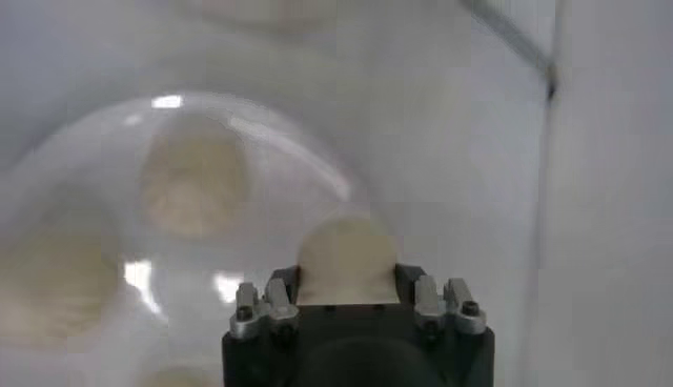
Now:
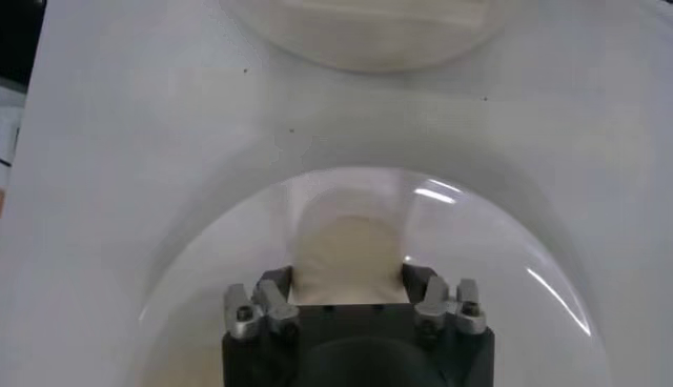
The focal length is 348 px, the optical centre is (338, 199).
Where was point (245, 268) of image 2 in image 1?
[102, 171]
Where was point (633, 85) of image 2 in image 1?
[451, 62]
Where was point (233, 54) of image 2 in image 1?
out of view
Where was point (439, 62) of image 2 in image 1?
[298, 19]
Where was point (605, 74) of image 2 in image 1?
[431, 50]
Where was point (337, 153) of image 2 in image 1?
[200, 84]
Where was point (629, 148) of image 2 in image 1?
[442, 110]
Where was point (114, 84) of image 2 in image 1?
out of view
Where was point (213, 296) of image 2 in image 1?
[70, 191]
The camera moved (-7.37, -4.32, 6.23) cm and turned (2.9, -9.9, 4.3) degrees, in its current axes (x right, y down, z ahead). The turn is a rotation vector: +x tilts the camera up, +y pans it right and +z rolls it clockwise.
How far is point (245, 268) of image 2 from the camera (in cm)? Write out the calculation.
In image 1: (102, 171)
Lens distortion: small
Corrected for the turn = (102, 171) rotated by (-2.9, 9.9, -4.3) degrees = (181, 204)
Disparity in x = 181 - 245 = -64 px
Pixels from centre = 181 - 338 = -157 px
Depth = (focal length * move right - pixels from centre * move ahead) / disparity = (348 * (-7.37) - (-157) * 6.23) / (-64) = (-2564.76 - (-978.11)) / (-64) = -1586.65 / (-64) = 24.8 cm
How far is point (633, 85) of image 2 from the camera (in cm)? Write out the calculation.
In image 1: (451, 62)
Lens distortion: small
Corrected for the turn = (451, 62) rotated by (-2.9, 9.9, -4.3) degrees = (508, 62)
Disparity in x = 508 - 633 = -125 px
Pixels from centre = 508 - 338 = 170 px
Depth = (focal length * move right - pixels from centre * move ahead) / disparity = (348 * (-7.37) - 170 * 6.23) / (-125) = (-2564.76 - 1059.1) / (-125) = -3623.86 / (-125) = 29.0 cm
